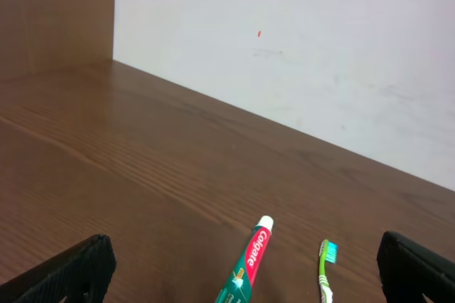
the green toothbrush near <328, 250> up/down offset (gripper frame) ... down: 18.1 cm
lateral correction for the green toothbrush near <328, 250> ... right
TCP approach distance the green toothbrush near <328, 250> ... 17.3 cm
